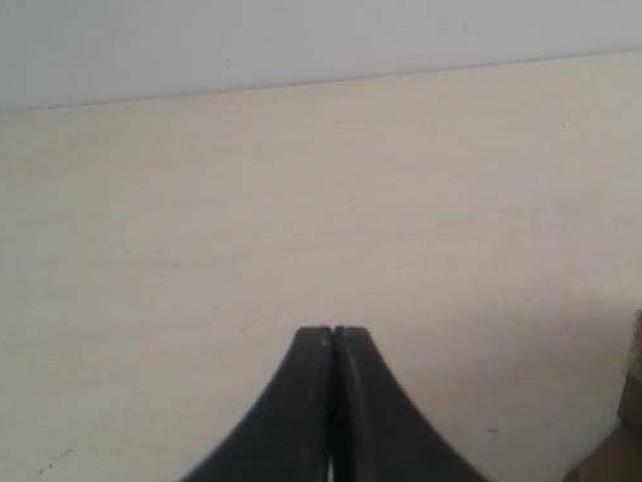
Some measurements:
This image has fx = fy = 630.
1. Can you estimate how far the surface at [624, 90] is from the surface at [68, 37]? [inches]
I'd say 21.4 inches.
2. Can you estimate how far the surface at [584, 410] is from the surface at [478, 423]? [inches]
I'd say 2.1 inches.
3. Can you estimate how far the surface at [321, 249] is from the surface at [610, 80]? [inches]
I'd say 15.0 inches.
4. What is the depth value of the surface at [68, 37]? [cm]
It's roughly 61.6 centimeters from the lens.
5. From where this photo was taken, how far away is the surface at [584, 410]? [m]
0.322 meters or so.
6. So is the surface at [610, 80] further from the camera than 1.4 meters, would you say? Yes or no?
No
